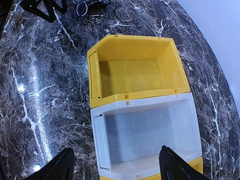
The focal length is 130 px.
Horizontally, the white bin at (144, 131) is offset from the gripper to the right.
